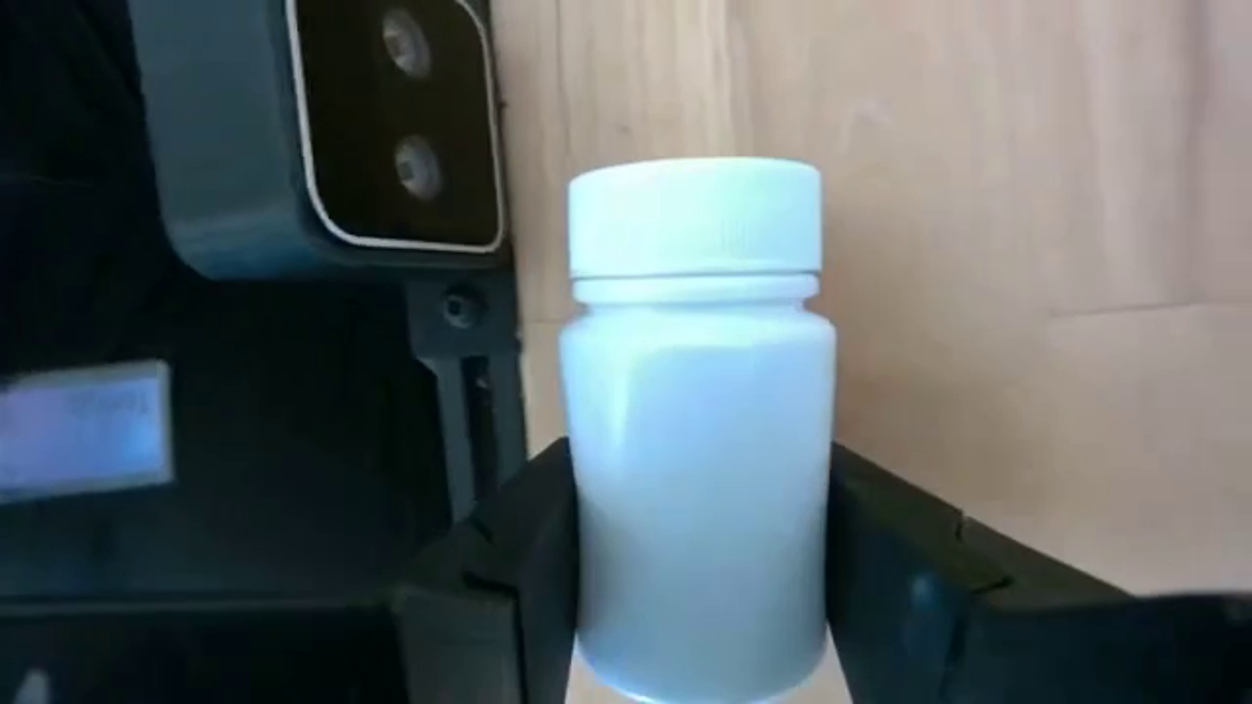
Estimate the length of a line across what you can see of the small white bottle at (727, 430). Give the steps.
True size ≈ 3.5 cm
Opposite edges: (568, 430), (832, 430)
Size in the image = 832 - 568 = 264 px
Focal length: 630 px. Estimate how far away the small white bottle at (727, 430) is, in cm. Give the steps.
Distance from the camera = focal length · true size / size in the image = 630 · 3.5 / 264 = 8.4 cm
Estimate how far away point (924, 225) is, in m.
0.098
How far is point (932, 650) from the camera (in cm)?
6.6
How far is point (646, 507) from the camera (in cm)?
8.0
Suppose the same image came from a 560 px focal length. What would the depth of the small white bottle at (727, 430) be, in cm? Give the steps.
Distance from the camera = focal length · true size / size in the image = 560 · 3.5 / 264 = 7.4 cm
